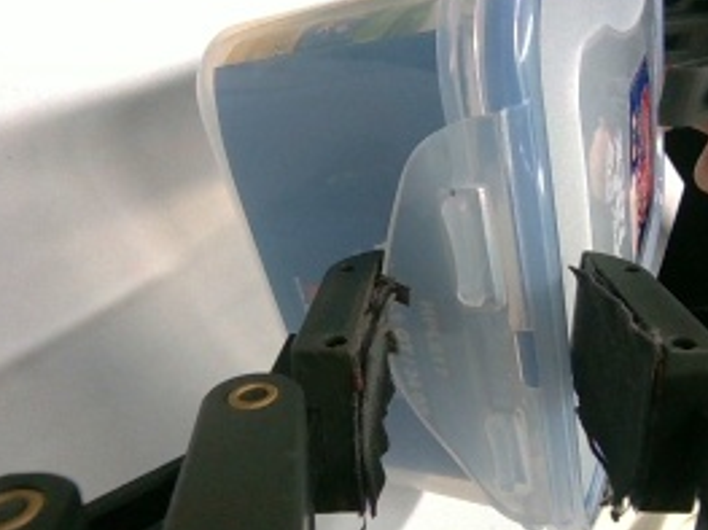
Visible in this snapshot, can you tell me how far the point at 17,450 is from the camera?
0.120m

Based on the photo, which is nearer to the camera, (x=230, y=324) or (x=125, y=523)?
(x=125, y=523)

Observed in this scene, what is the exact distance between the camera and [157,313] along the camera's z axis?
0.149m

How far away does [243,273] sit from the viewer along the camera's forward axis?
0.169m

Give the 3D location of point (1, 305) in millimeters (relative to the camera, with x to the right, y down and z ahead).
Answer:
(-72, 9, 130)

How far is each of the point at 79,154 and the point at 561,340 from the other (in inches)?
4.96

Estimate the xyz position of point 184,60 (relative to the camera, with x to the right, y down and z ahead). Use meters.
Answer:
(-0.052, -0.064, 0.192)

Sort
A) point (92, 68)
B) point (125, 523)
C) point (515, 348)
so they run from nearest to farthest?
point (125, 523) < point (515, 348) < point (92, 68)

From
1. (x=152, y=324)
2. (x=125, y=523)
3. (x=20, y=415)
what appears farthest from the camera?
(x=152, y=324)

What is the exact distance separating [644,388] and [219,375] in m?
0.107

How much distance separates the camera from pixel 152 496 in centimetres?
6.9

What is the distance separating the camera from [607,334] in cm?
8.3

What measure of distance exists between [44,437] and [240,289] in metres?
0.060

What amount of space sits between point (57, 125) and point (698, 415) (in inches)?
6.12

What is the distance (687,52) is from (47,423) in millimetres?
295

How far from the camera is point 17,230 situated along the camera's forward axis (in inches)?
5.48

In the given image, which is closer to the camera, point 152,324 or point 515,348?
point 515,348

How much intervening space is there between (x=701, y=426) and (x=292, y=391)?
0.052 m

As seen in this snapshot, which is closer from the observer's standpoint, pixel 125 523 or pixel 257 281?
pixel 125 523

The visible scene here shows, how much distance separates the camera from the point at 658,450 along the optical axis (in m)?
0.070

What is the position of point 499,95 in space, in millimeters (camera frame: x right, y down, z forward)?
(21, -25, 84)

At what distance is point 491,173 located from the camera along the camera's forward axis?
0.088 metres

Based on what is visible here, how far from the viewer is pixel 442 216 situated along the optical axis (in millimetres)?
96
